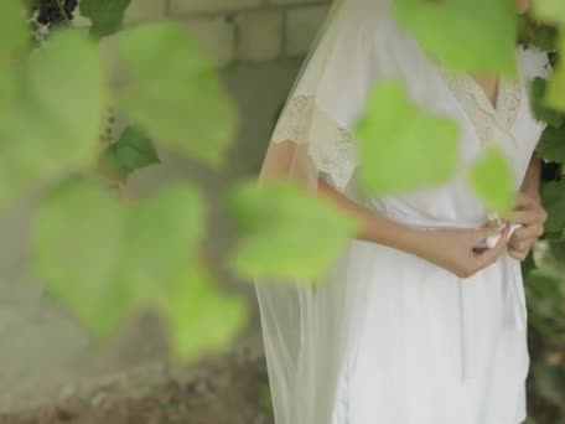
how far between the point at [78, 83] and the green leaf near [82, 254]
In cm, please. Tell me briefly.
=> ~10.0 cm
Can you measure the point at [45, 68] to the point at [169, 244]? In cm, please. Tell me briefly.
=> Around 13.0 cm, point to point.
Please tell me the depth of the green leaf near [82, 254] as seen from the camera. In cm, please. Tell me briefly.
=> The camera is 97.1 cm from the green leaf near [82, 254].
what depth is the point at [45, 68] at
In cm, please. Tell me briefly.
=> Looks like 99.5 cm.
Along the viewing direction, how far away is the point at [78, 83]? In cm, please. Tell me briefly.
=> I'd say 98.6 cm.
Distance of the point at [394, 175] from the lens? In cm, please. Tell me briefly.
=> It's 99.6 cm away.
